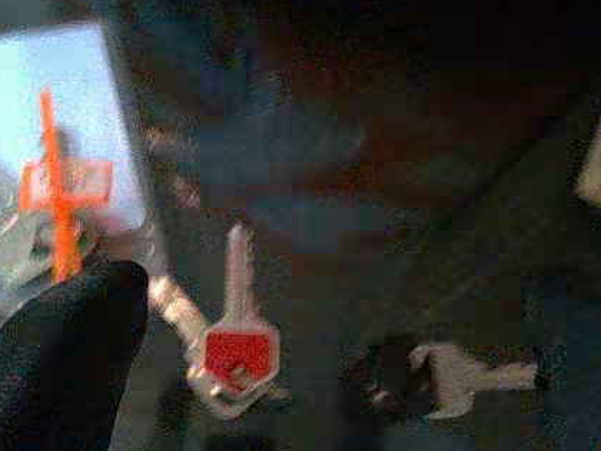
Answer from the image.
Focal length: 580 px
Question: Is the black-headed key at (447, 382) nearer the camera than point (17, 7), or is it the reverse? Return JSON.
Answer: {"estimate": "black-headed key at (447, 382)"}

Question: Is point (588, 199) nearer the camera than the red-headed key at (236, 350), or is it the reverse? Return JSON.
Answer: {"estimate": "red-headed key at (236, 350)"}

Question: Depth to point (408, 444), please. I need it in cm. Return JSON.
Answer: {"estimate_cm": 16.5}

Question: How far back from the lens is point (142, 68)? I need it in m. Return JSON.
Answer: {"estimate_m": 0.209}

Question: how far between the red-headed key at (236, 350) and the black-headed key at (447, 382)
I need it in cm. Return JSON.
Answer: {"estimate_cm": 6.3}

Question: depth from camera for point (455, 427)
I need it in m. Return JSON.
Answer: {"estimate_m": 0.169}

